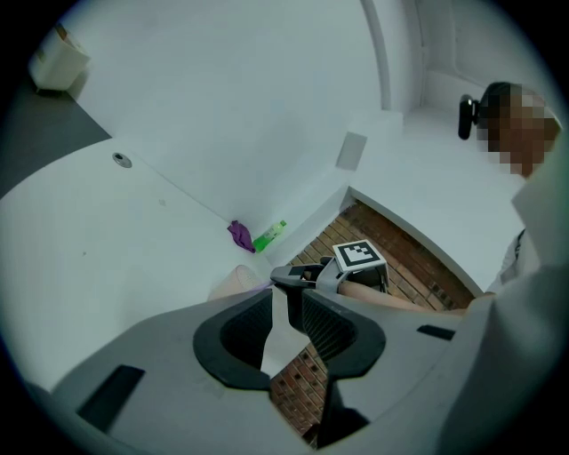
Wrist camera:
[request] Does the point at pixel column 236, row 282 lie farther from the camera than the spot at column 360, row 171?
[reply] no
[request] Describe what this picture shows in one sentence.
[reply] A wide-angle view past dark gripper jaws shows a white surface with a purple cloth and a green bottle by the wall, a cube-shaped marker, and a person with a blurred face on the right.
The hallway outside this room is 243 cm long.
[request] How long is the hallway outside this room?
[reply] The hallway outside this room is 243 cm long.
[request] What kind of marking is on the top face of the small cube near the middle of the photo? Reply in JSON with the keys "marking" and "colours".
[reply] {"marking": "square blocky code", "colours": ["black", "white"]}
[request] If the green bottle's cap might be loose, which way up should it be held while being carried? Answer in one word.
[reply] Upright
